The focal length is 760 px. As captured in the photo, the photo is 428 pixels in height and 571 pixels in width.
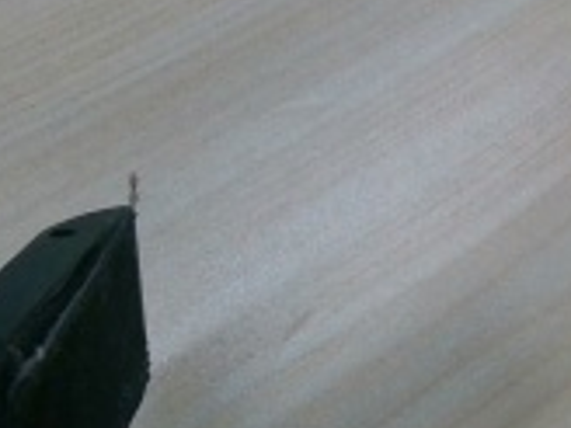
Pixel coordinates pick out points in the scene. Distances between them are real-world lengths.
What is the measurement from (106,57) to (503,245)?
0.083 metres

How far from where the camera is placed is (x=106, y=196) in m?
0.135

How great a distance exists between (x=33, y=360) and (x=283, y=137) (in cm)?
7.8

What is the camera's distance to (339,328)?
0.126 metres

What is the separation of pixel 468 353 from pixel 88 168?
0.073 metres

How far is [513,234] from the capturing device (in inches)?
5.23

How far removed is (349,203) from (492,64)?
43 millimetres

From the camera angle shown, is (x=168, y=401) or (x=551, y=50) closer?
(x=168, y=401)

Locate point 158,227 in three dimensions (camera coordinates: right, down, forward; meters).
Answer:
(-0.021, 0.002, 0.133)

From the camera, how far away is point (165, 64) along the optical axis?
0.484ft

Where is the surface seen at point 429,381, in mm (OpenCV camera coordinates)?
(24, 27, 122)

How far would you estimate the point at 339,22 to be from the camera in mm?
152

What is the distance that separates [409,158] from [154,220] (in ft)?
0.155

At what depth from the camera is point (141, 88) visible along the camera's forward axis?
14.5 cm

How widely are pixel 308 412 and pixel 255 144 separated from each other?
4.9cm

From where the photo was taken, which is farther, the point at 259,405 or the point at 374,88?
the point at 374,88

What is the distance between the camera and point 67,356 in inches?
3.06

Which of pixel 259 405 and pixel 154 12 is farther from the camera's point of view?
pixel 154 12

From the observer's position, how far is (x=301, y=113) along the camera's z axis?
0.470 ft

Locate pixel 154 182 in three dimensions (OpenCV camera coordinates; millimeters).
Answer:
(-23, -6, 137)

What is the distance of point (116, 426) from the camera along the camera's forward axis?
90 mm
